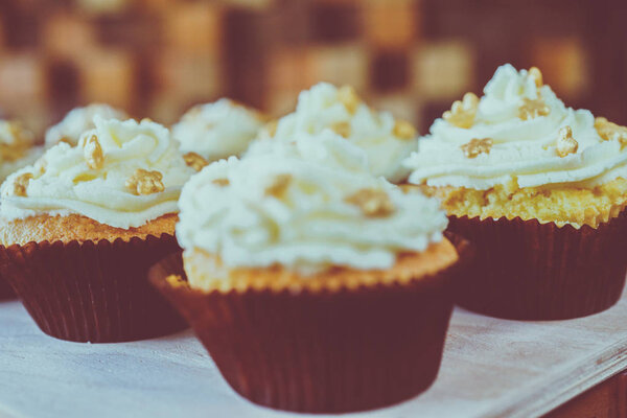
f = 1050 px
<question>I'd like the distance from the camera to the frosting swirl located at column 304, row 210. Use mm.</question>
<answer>About 234 mm</answer>
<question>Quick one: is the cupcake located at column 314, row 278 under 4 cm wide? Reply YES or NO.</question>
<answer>NO</answer>
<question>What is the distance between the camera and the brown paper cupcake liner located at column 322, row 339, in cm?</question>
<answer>About 24.0 cm</answer>
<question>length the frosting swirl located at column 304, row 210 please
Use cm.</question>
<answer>About 6.0 cm</answer>
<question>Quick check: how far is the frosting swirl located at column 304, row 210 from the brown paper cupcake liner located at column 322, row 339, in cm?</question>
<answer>About 3.0 cm</answer>
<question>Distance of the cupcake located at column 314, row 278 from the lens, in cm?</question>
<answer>About 23.5 cm</answer>
